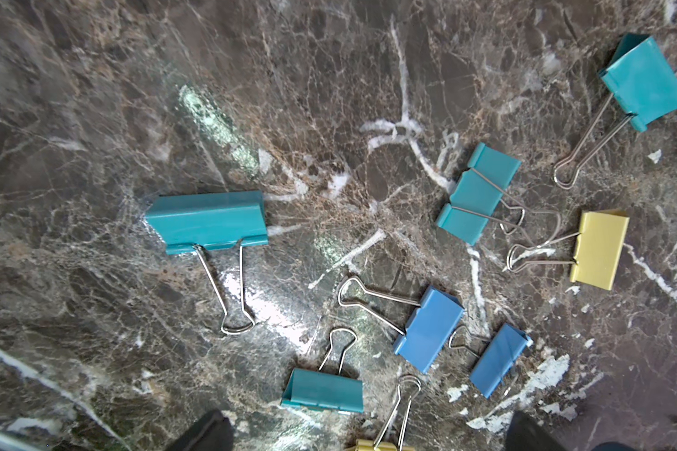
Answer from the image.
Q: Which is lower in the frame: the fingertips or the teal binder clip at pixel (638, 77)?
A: the fingertips
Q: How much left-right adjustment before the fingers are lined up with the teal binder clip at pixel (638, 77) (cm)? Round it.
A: right by 16
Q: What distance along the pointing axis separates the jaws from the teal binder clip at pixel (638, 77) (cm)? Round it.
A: 14
